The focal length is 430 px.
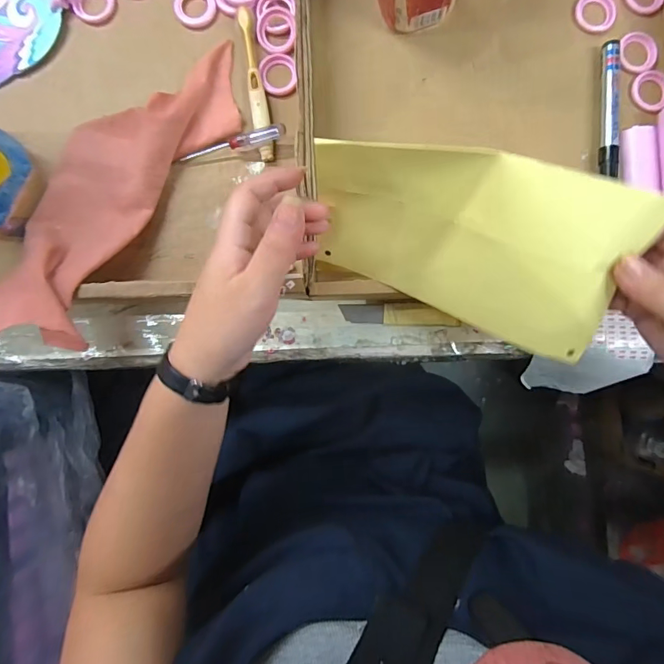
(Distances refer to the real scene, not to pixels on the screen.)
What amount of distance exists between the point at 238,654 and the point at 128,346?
0.859 ft

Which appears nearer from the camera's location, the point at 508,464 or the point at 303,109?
the point at 303,109

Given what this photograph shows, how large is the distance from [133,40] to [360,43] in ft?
0.688

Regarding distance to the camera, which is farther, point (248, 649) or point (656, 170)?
point (656, 170)

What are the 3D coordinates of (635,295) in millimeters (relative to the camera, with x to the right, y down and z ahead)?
(187, -22, 257)

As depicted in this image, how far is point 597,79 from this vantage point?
0.384m

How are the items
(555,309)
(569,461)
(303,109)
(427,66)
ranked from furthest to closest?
1. (569,461)
2. (427,66)
3. (303,109)
4. (555,309)

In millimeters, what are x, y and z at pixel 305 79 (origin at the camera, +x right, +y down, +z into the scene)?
(-20, -204, 345)

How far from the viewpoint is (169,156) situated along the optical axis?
0.380 m

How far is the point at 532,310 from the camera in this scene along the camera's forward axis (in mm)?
288

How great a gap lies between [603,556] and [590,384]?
788 millimetres

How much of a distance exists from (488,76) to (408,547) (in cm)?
40.6

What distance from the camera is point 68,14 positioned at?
398 millimetres

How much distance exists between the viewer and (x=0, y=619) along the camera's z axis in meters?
0.396

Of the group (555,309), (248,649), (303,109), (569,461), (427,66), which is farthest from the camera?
(569,461)

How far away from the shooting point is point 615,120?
0.371 metres

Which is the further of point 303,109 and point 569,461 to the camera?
point 569,461

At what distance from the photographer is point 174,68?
1.298 feet

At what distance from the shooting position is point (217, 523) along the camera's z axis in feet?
1.542

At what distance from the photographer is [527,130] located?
398 mm

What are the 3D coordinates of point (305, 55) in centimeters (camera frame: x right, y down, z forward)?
(-2.0, -22.4, 34.6)

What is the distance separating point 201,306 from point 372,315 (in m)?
0.184

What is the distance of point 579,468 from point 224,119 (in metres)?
1.098
